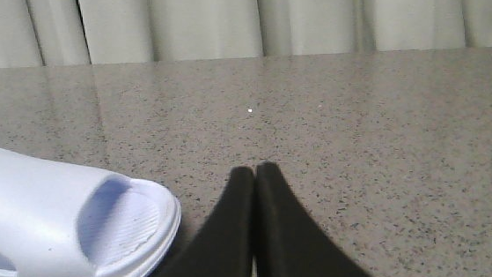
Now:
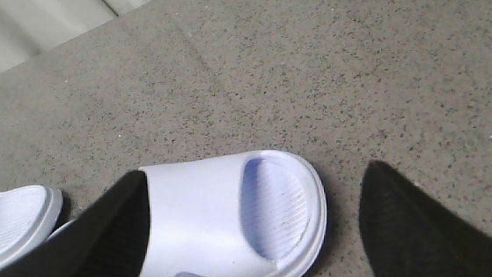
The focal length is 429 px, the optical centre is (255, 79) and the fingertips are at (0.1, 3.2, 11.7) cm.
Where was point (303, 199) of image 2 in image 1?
[155, 222]
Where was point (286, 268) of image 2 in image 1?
out of view
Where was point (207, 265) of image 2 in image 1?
[18, 243]
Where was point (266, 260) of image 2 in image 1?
[87, 260]
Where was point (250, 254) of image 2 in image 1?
[72, 247]
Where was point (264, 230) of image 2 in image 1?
[100, 247]
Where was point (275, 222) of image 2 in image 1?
[115, 243]
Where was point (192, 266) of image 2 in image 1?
out of view
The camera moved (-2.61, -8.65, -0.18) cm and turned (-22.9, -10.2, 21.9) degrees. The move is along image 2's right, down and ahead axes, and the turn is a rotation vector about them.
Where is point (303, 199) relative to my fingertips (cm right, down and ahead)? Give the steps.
In image 1: (155, 222)
Lens distortion: small
Corrected for the turn = (155, 222) rotated by (22.9, 10.2, -21.9) degrees = (260, 59)
Disparity in y = 59 - 199 = -140 px
Pixels from centre = 59 - 79 = -20 px
Depth = (focal length × move down - pixels from centre × move ahead) / disparity = (429 × (-8.65) - (-20) × (-0.18)) / (-140) = (-3710.85 - 3.6) / (-140) = -3714.45 / (-140) = 26.5 cm
Right of the camera = (x - centre x) × depth / focal length = (303 - 255) × 26.5 / 429 = 3.0 cm
Down from the camera = (y - centre y) × depth / focal length = (199 - 79) × 26.5 / 429 = 7.4 cm
From the fingertips = (right, down, depth) - fingertips = (3.0, 7.4, 26.5) - (0.1, 3.2, 11.7) = (2.9, 4.2, 14.8) cm
Between the fingers? no
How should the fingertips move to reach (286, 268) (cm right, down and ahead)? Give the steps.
In image 1: out of view, so can't triangulate
Estimated depth ≈ 24.3 cm
Right of the camera = (x - centre x) × depth / focal length = (286 - 255) × 24.3 / 429 = 1.8 cm
Down from the camera = (y - centre y) × depth / focal length = (268 - 79) × 24.3 / 429 = 10.7 cm
From the fingertips = (right, down, depth) - fingertips = (1.8, 10.7, 24.3) - (0.1, 3.2, 11.7) = (1.7, 7.5, 12.6) cm
Between the fingers? no
